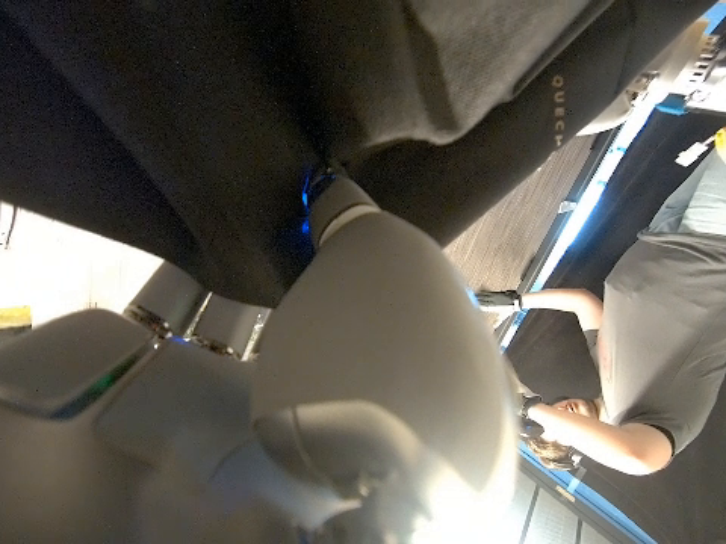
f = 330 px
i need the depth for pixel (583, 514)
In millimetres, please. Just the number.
1971

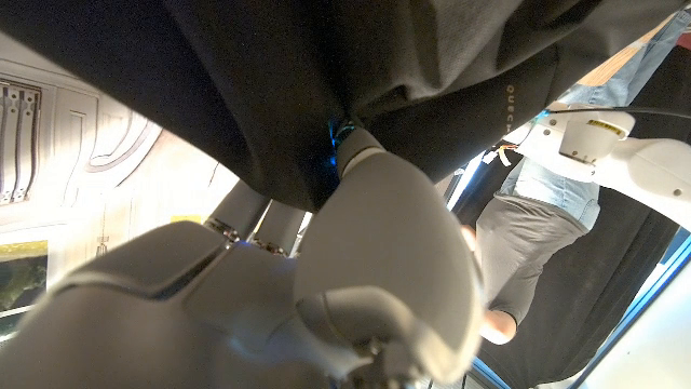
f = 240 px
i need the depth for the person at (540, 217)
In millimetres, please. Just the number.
1052

